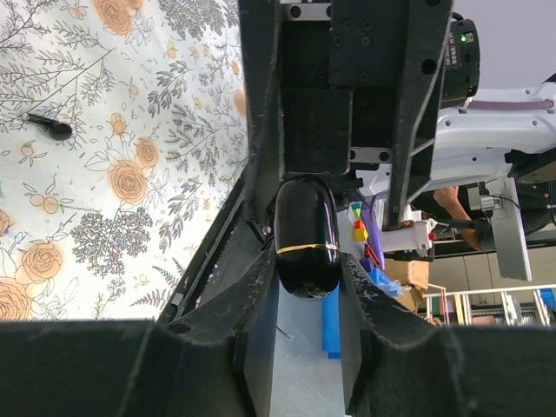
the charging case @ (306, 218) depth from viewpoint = 124 mm
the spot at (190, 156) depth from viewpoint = 448 mm
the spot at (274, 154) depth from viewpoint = 174 mm
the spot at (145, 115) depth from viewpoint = 398 mm
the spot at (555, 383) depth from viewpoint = 29 mm
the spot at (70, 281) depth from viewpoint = 299 mm
